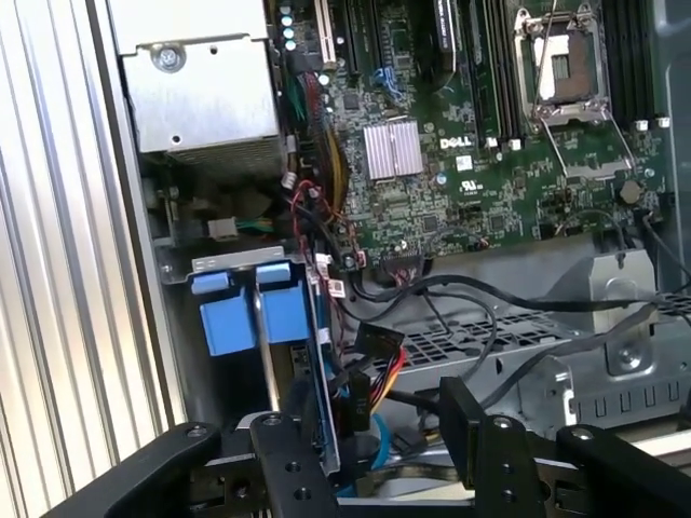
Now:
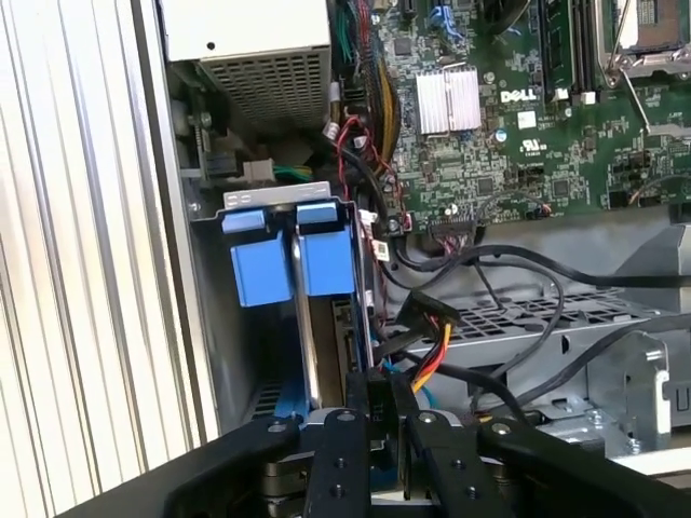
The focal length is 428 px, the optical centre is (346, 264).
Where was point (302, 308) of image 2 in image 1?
[265, 350]
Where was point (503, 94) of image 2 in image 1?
[442, 141]
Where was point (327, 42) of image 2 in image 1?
[275, 130]
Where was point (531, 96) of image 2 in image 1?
[467, 142]
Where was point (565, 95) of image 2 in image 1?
[494, 143]
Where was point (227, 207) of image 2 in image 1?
[195, 271]
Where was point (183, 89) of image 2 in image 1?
[152, 168]
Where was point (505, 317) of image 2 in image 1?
[451, 342]
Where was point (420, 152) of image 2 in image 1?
[370, 195]
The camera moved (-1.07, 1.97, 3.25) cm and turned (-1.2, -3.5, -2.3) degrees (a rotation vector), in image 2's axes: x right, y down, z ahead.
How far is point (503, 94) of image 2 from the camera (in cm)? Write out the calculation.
Match in image 1: (442, 141)
Lens distortion: small
Corrected for the turn = (442, 141) rotated by (1.2, 3.5, 2.3) degrees = (476, 134)
Disparity in y = 134 − 94 = 40 px
Pixels from centre = 134 − 264 = -130 px
Depth = (focal length × move down − pixels from centre × move ahead) / disparity = (428 × 1.97 − (-130) × 3.25) / 40 = (843.16 − (-422.5)) / 40 = 1265.66 / 40 = 31.6 cm
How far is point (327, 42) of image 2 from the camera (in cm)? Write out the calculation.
Match in image 1: (275, 130)
Lens distortion: small
Corrected for the turn = (275, 130) rotated by (1.2, 3.5, 2.3) degrees = (307, 119)
Disparity in y = 119 − 42 = 77 px
Pixels from centre = 119 − 264 = -145 px
Depth = (focal length × move down − pixels from centre × move ahead) / disparity = (428 × 1.97 − (-145) × 3.25) / 77 = (843.16 − (-471.25)) / 77 = 1314.41 / 77 = 17.1 cm
